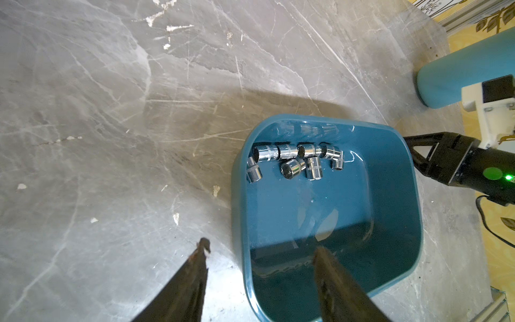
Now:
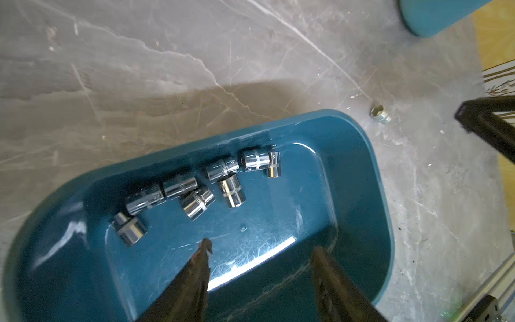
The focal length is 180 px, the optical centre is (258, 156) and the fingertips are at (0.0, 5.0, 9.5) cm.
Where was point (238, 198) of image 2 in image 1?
[318, 173]
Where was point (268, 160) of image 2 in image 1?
[339, 154]
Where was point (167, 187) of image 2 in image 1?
[281, 150]
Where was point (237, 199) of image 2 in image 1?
[318, 173]
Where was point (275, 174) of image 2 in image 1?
[340, 166]
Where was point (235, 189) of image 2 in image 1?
[317, 166]
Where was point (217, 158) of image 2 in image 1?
[308, 142]
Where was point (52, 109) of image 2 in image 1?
[220, 79]
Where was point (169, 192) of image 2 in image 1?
[282, 153]
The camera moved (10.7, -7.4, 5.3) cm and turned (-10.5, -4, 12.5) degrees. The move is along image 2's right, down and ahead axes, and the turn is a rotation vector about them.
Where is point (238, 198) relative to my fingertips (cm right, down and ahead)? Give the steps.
Same point in image 1: (318, 173)
Lens distortion: small
Corrected for the turn = (318, 173) rotated by (10.5, 4, -12.5) degrees = (331, 125)
Shift in x = 331 - 238 = 93 px
Pixels from centre = 331 - 258 = 73 px
Depth = (focal length · move right - pixels from centre · move ahead) / shift = (180 · 10.7 - 73 · 5.3) / 93 = (1926 - 386.9) / 93 = 1539.1 / 93 = 16.5 cm
Right of the camera ≈ -1.8 cm
Down from the camera ≈ 3.7 cm
Offset = (right, down, depth) - fingertips = (-1.8, 3.7, 16.5) - (0.0, 5.0, 9.5) = (-1.8, -1.3, 7.0) cm
Between the fingers? no
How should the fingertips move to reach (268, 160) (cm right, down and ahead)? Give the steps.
Same point in image 1: (339, 154)
Lens distortion: small
Corrected for the turn = (339, 154) rotated by (10.5, 4, -12.5) degrees = (351, 100)
Shift in x = 351 - 268 = 83 px
Pixels from centre = 351 - 258 = 93 px
Depth = (focal length · move right - pixels from centre · move ahead) / shift = (180 · 10.7 - 93 · 5.3) / 83 = (1926 - 492.9) / 83 = 1433.1 / 83 = 17.3 cm
Right of the camera = (x - centre x) · depth / focal length = (268 - 258) · 17.3 / 180 = 1.0 cm
Down from the camera = (y - centre y) · depth / focal length = (160 - 156) · 17.3 / 180 = 0.4 cm
Offset = (right, down, depth) - fingertips = (1.0, 0.4, 17.3) - (0.0, 5.0, 9.5) = (1.0, -4.6, 7.8) cm
Between the fingers? no
